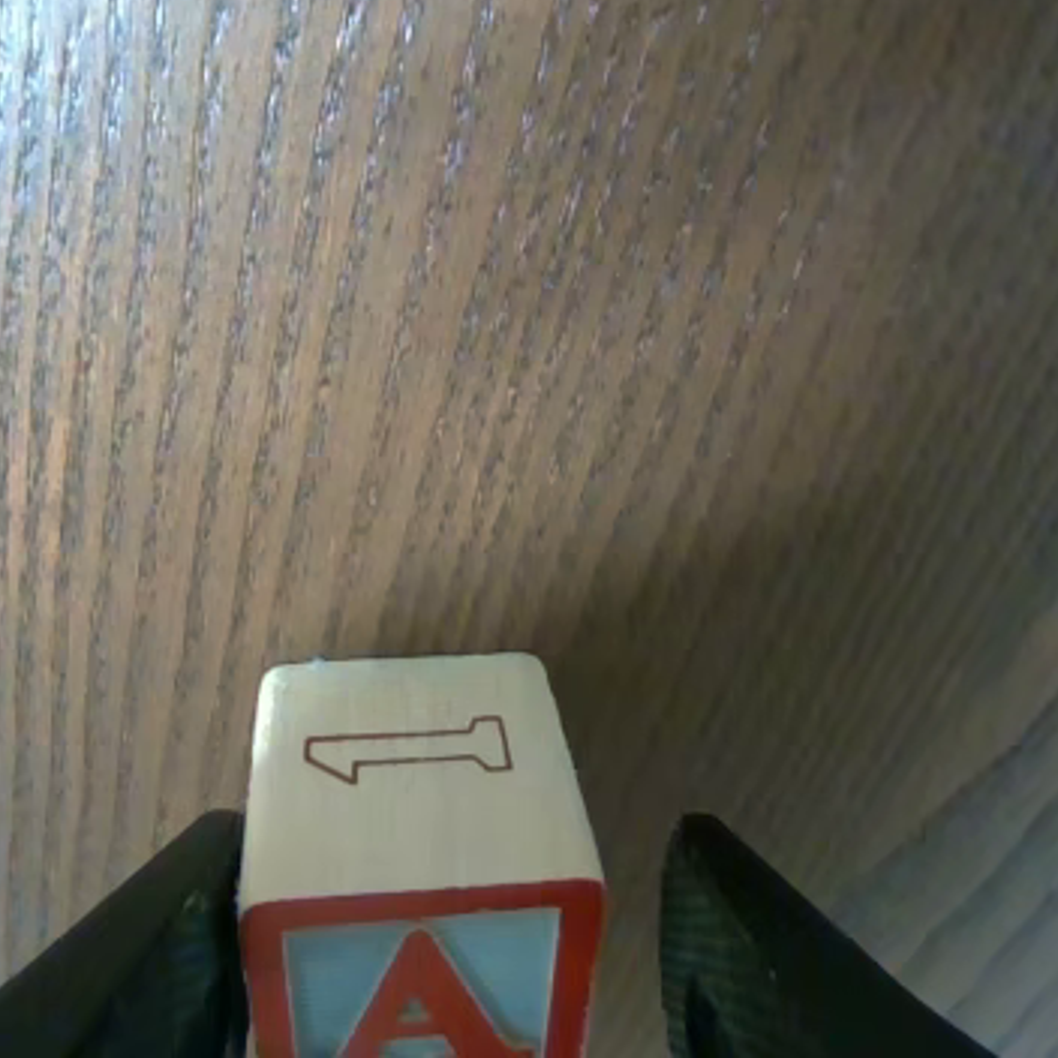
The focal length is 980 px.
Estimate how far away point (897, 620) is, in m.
0.11
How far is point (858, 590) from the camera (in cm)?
10.4
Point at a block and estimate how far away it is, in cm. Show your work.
Position in the image: (422, 888)
Opposite edges: (244, 856), (596, 856)
Apparent size = 596 - 244 = 352 px
Physical size ~ 2.9 cm
Depth = focal length * physical size / apparent size = 980 * 2.9 / 352 = 8.1 cm
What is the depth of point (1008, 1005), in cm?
14.6
